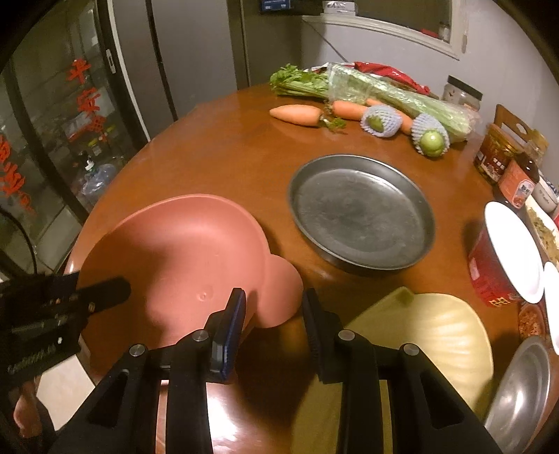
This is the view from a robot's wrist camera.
What's the distance from my viewpoint to the surface at x=427, y=314 (metres)? Format: JSON
Answer: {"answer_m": 0.12}
Answer this for the image: the surface at x=222, y=131 closer to the camera than the surface at x=219, y=65? Format: JSON
Answer: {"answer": true}
depth of the surface at x=145, y=114
In metres, please. Format: JSON
Answer: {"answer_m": 1.08}
What's the z-distance of the surface at x=315, y=227 from the camera (metres)? Format: JSON
Answer: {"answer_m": 0.18}
Estimate the camera's range to the surface at x=210, y=332. In metres, please. Format: JSON
Answer: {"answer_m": 0.08}
What is the depth value of the surface at x=364, y=130 (metres)? Format: JSON
Answer: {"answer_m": 0.28}
